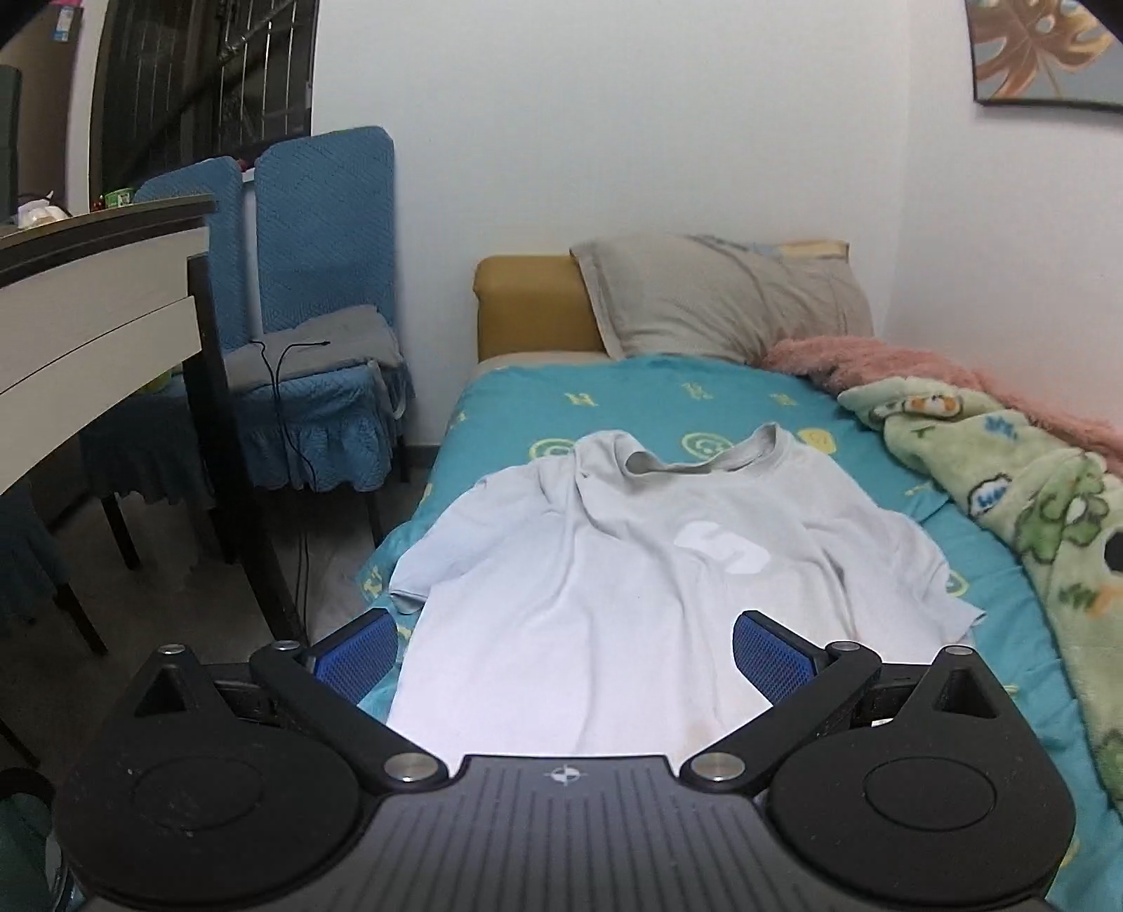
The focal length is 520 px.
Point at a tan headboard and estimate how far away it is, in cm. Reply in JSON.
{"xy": [535, 305], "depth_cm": 103.3}
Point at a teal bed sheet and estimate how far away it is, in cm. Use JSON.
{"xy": [688, 410], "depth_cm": 78.5}
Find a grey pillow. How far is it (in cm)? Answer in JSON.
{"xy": [660, 292], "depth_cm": 96.5}
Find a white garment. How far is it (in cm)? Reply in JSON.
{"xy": [587, 584], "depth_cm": 42.4}
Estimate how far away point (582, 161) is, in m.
1.012
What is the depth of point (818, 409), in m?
0.841
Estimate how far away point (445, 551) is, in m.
0.462
